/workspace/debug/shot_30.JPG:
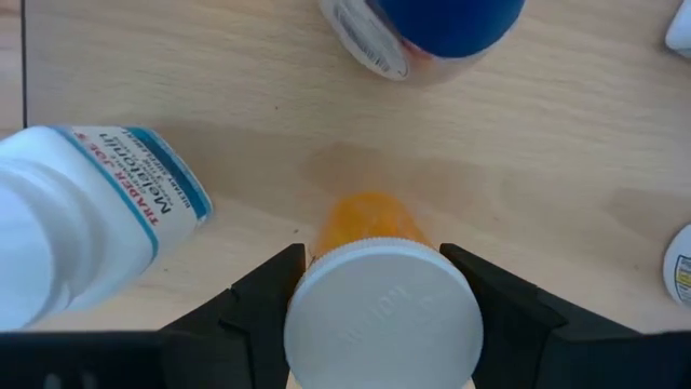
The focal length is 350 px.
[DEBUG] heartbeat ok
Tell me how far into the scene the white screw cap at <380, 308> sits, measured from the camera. 2.9 in
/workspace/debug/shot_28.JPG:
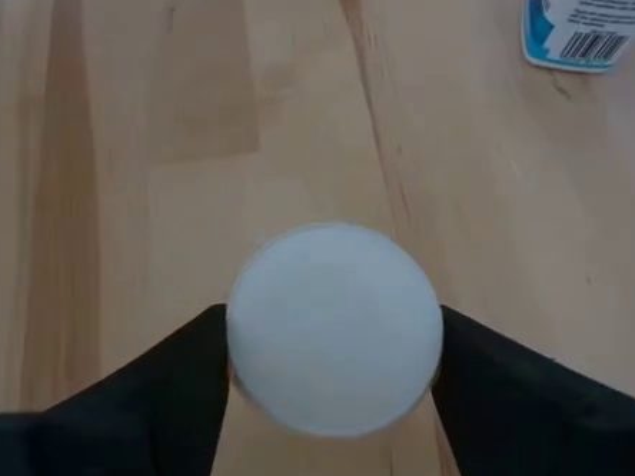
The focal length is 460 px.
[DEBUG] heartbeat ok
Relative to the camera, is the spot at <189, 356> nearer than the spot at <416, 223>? Yes
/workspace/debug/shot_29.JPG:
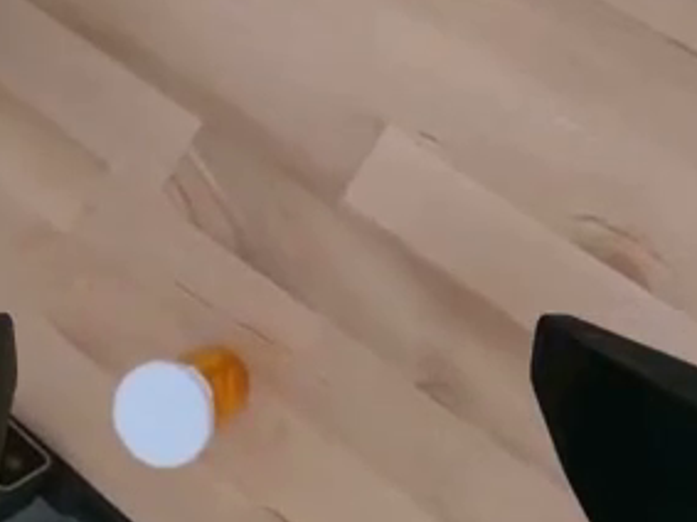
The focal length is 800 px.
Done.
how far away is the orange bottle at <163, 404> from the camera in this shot 13.2 in
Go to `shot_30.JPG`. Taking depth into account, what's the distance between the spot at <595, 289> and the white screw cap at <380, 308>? 6.1 in
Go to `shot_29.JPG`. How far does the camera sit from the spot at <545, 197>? 14.5 in
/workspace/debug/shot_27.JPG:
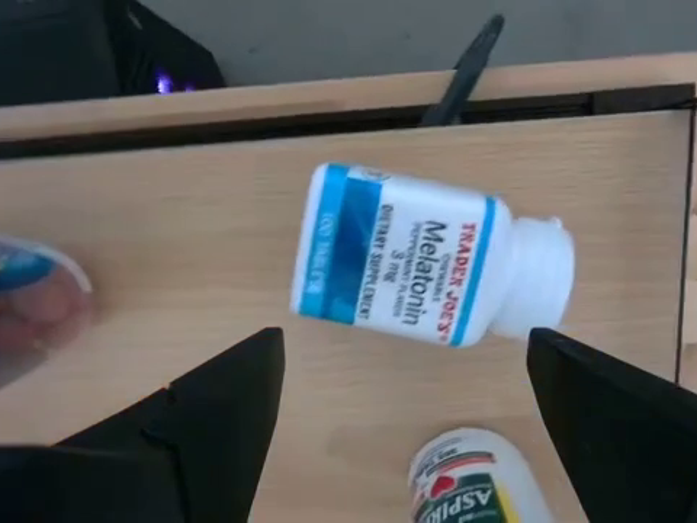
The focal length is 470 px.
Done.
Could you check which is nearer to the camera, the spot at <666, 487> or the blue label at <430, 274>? The spot at <666, 487>
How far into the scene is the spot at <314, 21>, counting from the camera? 42.7 in
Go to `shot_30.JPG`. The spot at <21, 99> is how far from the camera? 5.9 in
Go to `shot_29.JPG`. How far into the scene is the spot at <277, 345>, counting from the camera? 15.5 in
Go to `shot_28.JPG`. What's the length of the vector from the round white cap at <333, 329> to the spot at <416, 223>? 3.7 in
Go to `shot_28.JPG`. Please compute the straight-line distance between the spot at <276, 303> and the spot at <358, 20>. 6.5 in
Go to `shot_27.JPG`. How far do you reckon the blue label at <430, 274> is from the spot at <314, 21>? 43.4 in
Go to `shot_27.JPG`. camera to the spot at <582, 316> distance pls 7.1 in
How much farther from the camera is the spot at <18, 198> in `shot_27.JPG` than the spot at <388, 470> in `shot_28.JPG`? 1.7 in
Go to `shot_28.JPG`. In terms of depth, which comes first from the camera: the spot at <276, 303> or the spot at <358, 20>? The spot at <276, 303>
